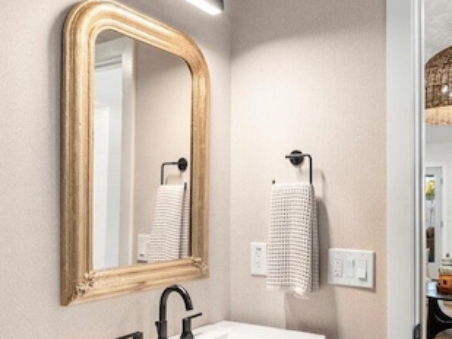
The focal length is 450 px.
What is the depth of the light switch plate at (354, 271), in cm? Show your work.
Edge pixels: (328, 269), (375, 269)
Real size ≈ 16.5 cm
Size in the image = 375 - 328 = 47 px
Distance = focal length × real size / size in the image = 450 × 16.5 / 47 = 158.0 cm
